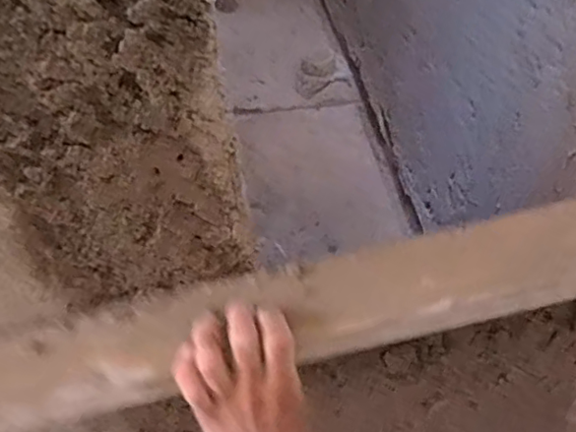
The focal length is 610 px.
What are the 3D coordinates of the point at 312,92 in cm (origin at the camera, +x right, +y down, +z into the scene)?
(7.4, -34.7, 173.8)

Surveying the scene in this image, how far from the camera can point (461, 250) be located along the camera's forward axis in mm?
463

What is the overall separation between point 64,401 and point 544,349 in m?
0.480

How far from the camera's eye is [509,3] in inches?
27.37

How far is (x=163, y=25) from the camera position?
13.91 inches

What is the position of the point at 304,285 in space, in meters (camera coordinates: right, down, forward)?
(0.014, 0.055, 0.470)

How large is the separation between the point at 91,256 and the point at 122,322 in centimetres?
5.9

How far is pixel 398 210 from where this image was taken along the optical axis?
140.3cm

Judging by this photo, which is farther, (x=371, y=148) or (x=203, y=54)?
(x=371, y=148)

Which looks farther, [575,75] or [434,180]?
[434,180]

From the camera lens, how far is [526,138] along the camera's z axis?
695 mm

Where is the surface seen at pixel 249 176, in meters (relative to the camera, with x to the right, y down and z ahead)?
(-0.088, -0.092, 1.471)

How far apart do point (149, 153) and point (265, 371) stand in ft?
0.552

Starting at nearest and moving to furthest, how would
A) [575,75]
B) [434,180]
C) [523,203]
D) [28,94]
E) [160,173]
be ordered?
[28,94], [160,173], [575,75], [523,203], [434,180]

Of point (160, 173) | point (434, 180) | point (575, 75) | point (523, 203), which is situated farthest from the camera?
point (434, 180)

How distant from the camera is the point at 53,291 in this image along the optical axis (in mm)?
477

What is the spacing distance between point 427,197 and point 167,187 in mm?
809

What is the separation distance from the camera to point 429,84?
1.054 meters

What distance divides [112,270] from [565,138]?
452mm

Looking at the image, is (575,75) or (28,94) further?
(575,75)

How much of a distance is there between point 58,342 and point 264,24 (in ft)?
6.453

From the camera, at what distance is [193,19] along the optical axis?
0.357m

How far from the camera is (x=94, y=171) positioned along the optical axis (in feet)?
1.341
